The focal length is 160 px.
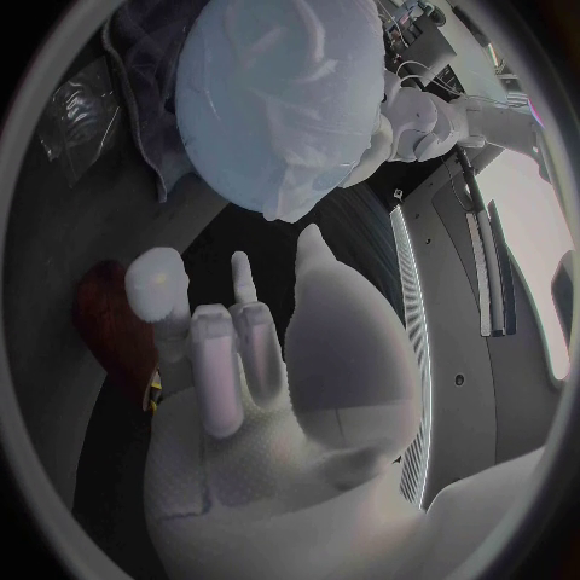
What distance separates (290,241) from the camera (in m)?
0.840

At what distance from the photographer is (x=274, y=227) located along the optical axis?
813 millimetres

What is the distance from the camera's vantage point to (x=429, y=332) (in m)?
1.032
